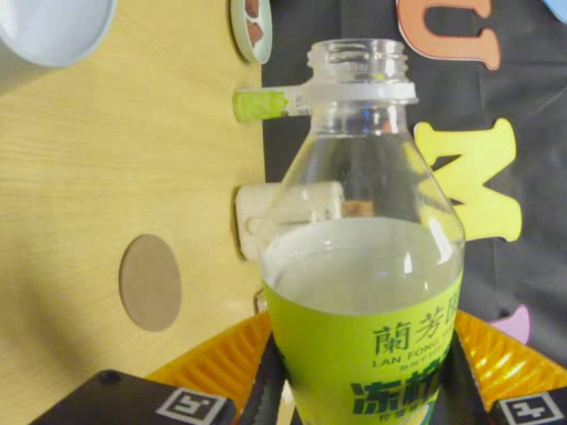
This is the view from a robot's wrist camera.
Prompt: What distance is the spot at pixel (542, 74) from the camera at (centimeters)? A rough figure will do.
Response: 70 centimeters

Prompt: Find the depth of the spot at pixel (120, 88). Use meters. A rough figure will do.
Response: 0.31 meters

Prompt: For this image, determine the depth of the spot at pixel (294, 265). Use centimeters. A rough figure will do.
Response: 9 centimeters

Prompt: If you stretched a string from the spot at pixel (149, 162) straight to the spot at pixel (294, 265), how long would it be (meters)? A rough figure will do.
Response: 0.33 meters

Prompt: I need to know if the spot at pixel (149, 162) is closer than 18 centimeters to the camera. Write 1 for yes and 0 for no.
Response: 0

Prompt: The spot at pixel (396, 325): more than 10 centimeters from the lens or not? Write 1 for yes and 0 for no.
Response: 0

